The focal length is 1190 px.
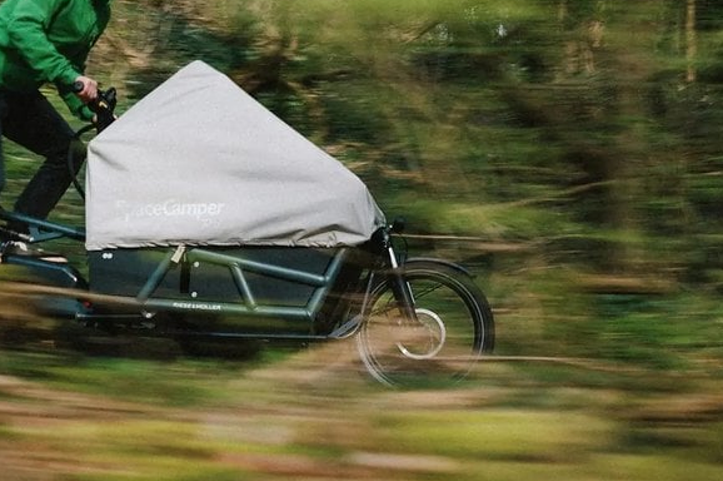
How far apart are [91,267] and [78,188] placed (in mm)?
697

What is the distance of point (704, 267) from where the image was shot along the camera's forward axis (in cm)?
312

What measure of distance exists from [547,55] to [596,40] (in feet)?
0.51

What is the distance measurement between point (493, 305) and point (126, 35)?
22.6 feet

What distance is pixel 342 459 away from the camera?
2121mm

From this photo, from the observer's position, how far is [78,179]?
5820 mm

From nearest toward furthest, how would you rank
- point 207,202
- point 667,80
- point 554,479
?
point 554,479
point 667,80
point 207,202

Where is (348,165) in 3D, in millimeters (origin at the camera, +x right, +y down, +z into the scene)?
(-53, -303, 4811)

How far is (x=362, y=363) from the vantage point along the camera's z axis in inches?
134

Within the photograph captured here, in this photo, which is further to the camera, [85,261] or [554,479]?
[85,261]

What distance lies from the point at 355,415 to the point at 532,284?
1301 mm

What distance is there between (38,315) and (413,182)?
127 cm

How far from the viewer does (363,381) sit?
2.87 meters

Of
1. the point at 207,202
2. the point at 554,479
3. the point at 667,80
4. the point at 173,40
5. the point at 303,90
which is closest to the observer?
the point at 554,479

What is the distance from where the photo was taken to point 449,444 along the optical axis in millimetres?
2081

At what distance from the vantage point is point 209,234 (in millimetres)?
5026

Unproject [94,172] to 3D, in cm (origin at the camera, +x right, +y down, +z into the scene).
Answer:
(-113, -29, 502)

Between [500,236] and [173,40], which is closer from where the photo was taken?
[500,236]

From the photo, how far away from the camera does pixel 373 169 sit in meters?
4.31

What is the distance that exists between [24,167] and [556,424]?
7.83 meters

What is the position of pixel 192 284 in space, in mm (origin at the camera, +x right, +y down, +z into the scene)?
(-723, 187, 5092)

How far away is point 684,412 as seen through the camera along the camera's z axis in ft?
7.25

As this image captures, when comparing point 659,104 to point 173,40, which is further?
point 173,40
